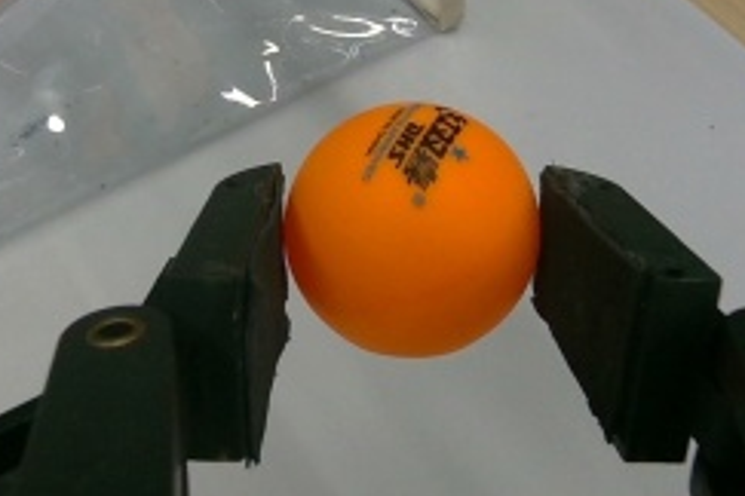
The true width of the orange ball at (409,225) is 0.034 m.
